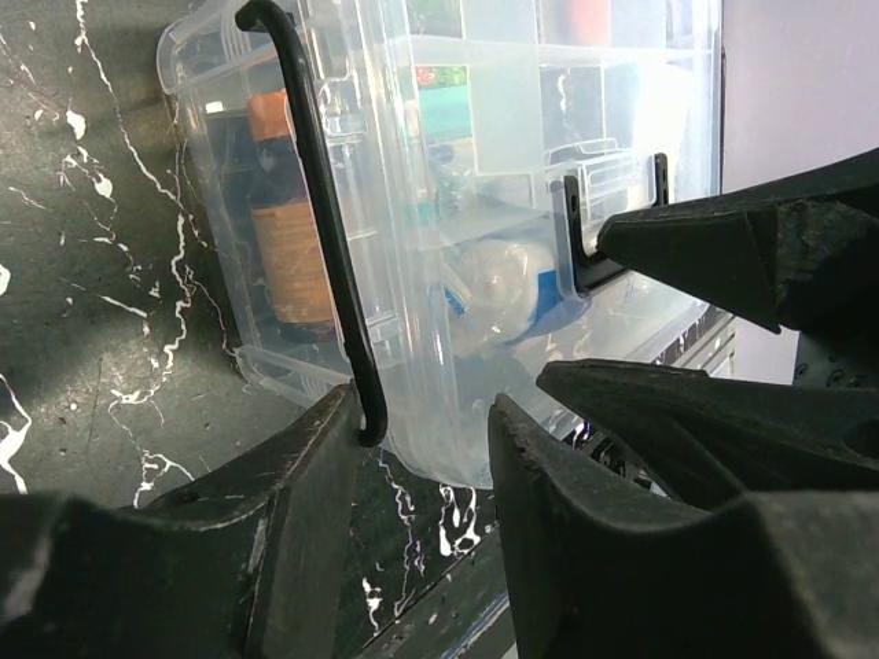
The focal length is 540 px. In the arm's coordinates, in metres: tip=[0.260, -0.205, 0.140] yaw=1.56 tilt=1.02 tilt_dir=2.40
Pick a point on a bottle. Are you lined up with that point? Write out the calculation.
Bottle: pixel (279, 202)
Going straight down, the gripper lands at: (422, 401)
Offset right in the image ≈ 0.013 m (measured parallel to the ground, though from here the point appears left of the landing spot)
Offset up in the image ≈ 0.058 m
Image right, in the arm's axes = (cos(yaw), sin(yaw)) = (cos(1.56), sin(1.56)) = (0.011, 1.000)
Image up, in the arm's axes = (-sin(yaw), cos(yaw)) = (-1.000, 0.011)
Move = offset right * image right + offset up * image up = 0.013 * (0.011, 1.000) + 0.058 * (-1.000, 0.011) = (-0.058, 0.014) m
Goal = tip + move = (0.260, -0.205) + (-0.058, 0.014) = (0.202, -0.191) m
Length of the move = sqrt((-0.058)^2 + 0.014^2) = 0.060 m
Lined up (within 0.02 m)? 0.060 >= 0.02, so no
